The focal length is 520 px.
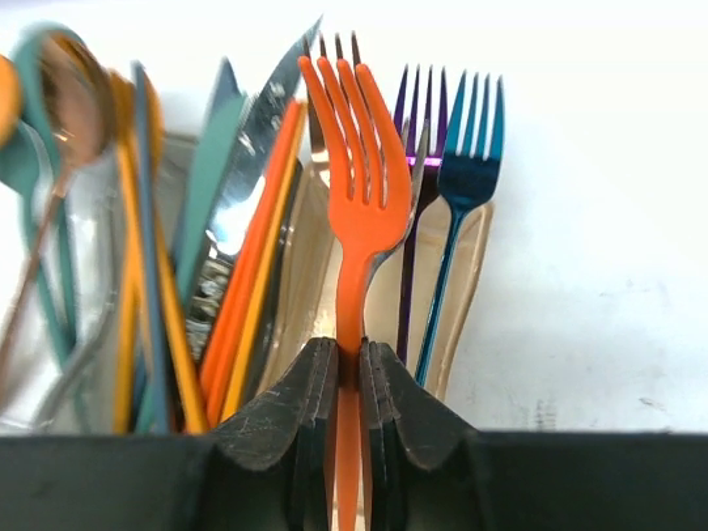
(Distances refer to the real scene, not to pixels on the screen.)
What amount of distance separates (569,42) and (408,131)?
14.4 centimetres

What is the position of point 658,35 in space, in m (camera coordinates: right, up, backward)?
(0.170, 0.128, -0.288)

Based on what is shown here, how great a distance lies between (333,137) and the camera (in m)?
0.129

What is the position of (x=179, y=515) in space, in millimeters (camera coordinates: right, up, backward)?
(-10, -15, -30)

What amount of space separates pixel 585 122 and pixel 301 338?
193 mm

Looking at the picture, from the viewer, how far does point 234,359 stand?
237 millimetres

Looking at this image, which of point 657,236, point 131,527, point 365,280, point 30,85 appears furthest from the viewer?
point 657,236

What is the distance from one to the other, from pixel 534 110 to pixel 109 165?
0.716ft

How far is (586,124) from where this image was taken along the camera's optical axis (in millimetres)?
282

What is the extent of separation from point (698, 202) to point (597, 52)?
0.322 ft

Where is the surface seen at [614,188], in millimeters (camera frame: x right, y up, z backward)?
(139, 41, -276)

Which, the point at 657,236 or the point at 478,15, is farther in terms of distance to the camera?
the point at 478,15

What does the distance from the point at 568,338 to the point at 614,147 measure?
0.107 m

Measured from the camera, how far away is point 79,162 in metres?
0.217

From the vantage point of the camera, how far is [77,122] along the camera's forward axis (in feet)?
0.664

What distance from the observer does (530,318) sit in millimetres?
268

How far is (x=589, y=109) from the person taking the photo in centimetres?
28.3

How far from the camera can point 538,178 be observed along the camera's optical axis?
279mm

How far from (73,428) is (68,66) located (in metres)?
0.161

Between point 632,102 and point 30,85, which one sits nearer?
point 30,85

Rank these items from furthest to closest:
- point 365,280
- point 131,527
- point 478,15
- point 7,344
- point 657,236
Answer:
point 478,15 > point 657,236 > point 7,344 > point 365,280 > point 131,527

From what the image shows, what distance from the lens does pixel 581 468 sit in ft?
0.104

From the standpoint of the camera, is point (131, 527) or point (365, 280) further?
point (365, 280)
